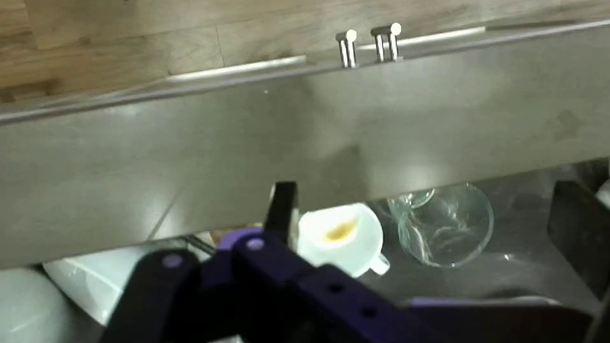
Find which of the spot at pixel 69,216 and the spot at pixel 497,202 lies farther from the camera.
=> the spot at pixel 497,202
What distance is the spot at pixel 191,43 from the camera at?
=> 2.1 m
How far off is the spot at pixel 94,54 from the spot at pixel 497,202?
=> 1.9 m
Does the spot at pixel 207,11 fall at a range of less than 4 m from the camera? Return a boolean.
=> true
